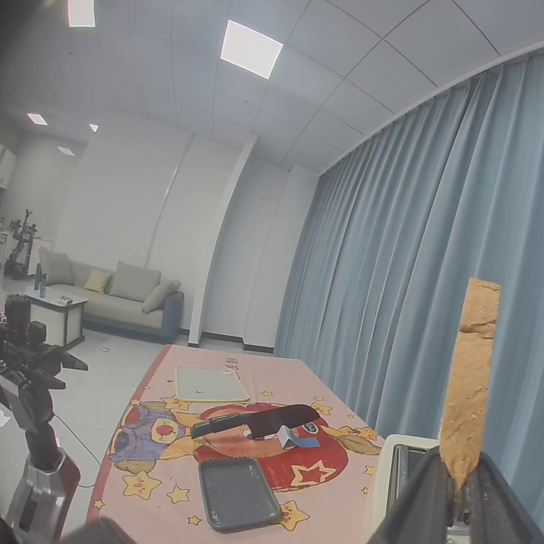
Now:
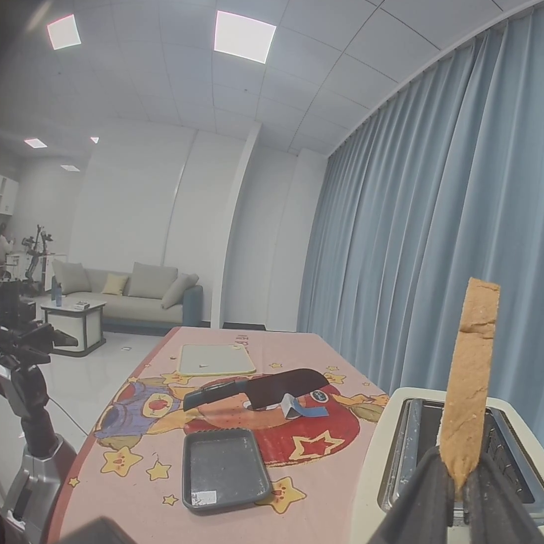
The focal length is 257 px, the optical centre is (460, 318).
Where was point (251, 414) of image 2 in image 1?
[252, 443]
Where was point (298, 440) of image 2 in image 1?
[296, 468]
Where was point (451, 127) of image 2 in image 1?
[441, 168]
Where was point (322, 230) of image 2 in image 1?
[308, 248]
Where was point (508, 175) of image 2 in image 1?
[490, 223]
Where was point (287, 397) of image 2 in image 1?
[283, 428]
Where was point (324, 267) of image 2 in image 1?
[308, 286]
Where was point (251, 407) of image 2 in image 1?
[251, 436]
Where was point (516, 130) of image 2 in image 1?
[500, 179]
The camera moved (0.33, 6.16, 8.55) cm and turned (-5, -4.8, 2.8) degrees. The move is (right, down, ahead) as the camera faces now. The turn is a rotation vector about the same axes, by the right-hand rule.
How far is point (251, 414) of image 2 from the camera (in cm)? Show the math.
Same point in image 1: (252, 443)
Lens distortion: too large to triangulate
Depth by eye ≈ 36.4 cm
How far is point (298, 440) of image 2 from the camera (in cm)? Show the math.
Same point in image 1: (296, 468)
Lens distortion: too large to triangulate
Depth by eye ≈ 34.6 cm
